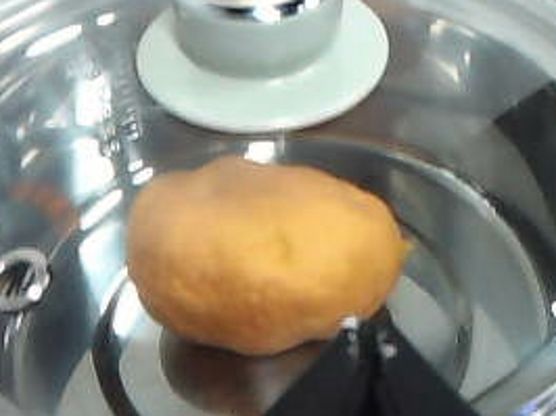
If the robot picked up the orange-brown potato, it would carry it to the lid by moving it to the right in the frame.
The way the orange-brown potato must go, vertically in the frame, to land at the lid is up.
